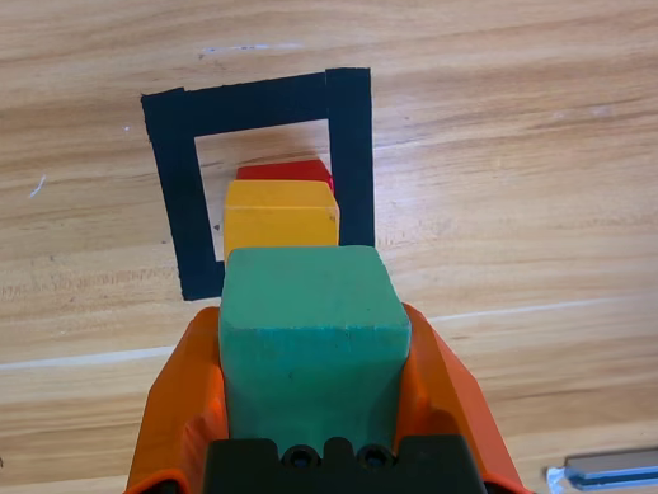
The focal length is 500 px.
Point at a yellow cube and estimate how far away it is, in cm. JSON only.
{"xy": [267, 213], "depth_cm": 16.3}
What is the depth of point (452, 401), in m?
0.10
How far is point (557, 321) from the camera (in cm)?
27.7
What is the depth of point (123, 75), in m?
0.22
